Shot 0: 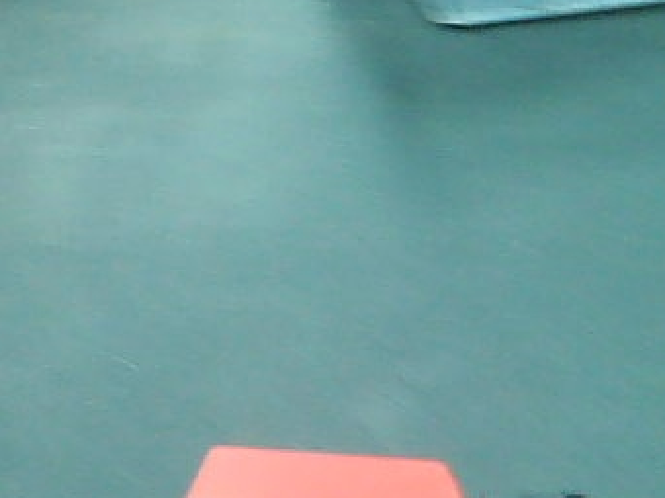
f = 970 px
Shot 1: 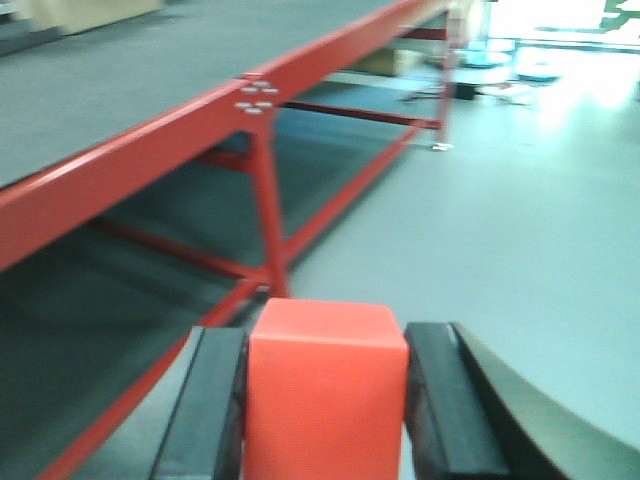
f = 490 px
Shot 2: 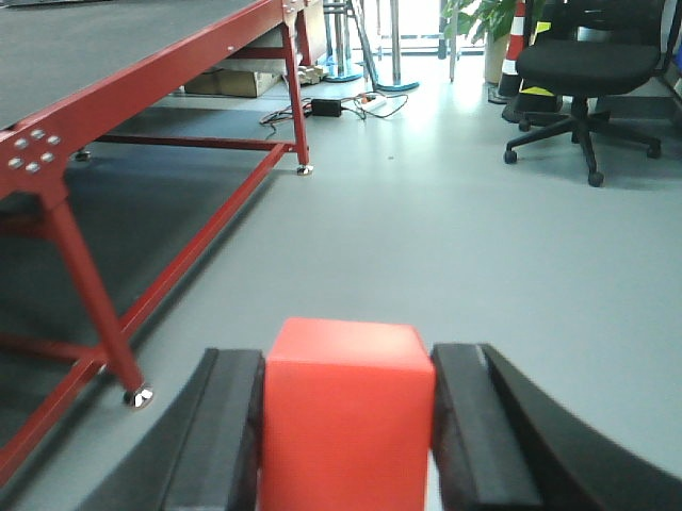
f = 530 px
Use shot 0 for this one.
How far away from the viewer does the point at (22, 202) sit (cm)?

72.9 centimetres

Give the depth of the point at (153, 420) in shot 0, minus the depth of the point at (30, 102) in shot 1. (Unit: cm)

-52.9 centimetres

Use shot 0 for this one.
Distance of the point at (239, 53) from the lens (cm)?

97.0 centimetres

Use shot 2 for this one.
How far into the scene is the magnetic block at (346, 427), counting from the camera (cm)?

9.9 centimetres

